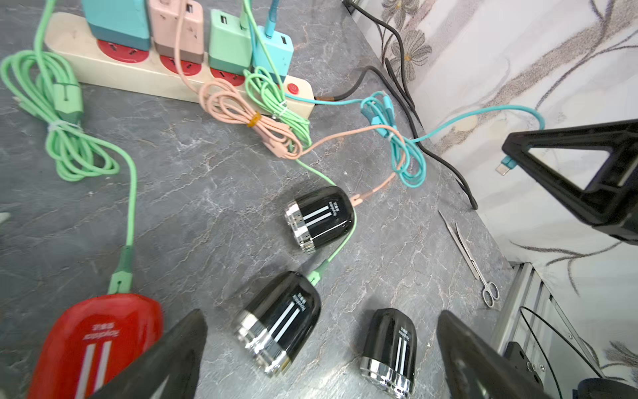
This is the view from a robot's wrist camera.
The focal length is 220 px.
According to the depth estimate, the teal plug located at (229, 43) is 224 mm from the camera.
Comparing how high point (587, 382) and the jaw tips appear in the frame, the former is lower.
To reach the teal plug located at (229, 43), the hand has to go left.
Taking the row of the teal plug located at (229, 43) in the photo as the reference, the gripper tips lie below it.
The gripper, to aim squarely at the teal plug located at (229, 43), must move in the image up.
